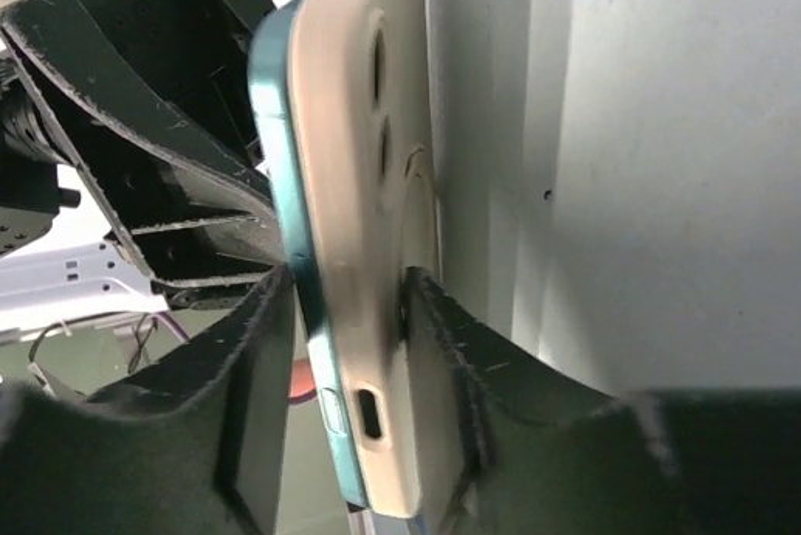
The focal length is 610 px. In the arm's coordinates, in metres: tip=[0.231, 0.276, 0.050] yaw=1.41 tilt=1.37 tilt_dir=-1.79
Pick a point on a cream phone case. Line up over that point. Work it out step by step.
Cream phone case: pixel (358, 90)
Spot straight below the gripper: (493, 250)
Error right in the image ≈ 0.008 m (measured in the arm's xy plane; from this camera angle, the point appears left of the landing spot)
Error up in the image ≈ 0.060 m
Image right, in the arm's axes = (cos(yaw), sin(yaw)) = (cos(1.41), sin(1.41)) = (0.160, 0.987)
Image up, in the arm's axes = (-sin(yaw), cos(yaw)) = (-0.987, 0.160)
Move = error right · image right + error up · image up = 0.008 · (0.160, 0.987) + 0.060 · (-0.987, 0.160) = (-0.058, 0.017) m
Target = tip + move = (0.231, 0.276) + (-0.058, 0.017) = (0.173, 0.293) m
Length of the move = √((-0.058)² + 0.017²) = 0.060 m
Lined up already (within 0.02 m)? 0.060 ≥ 0.02, so no
